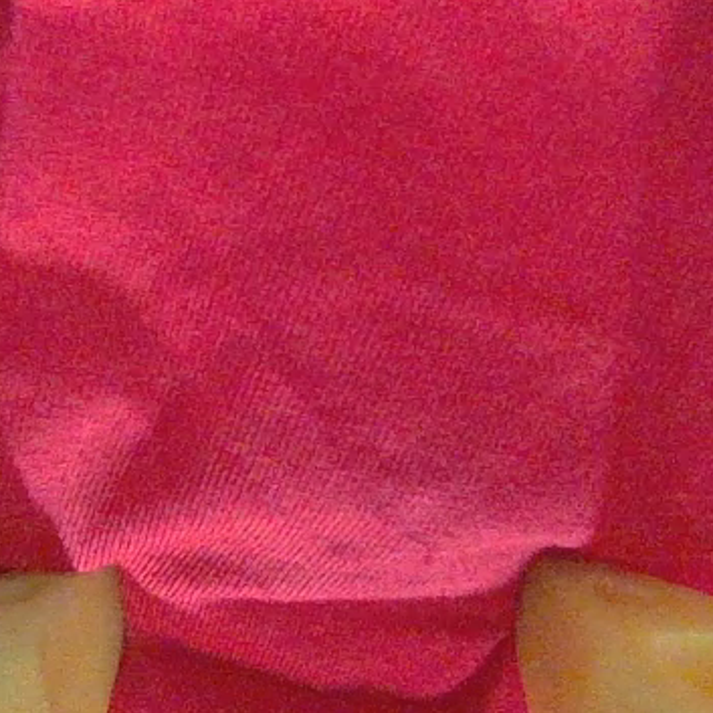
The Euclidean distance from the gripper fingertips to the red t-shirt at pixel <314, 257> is 4.4 cm.
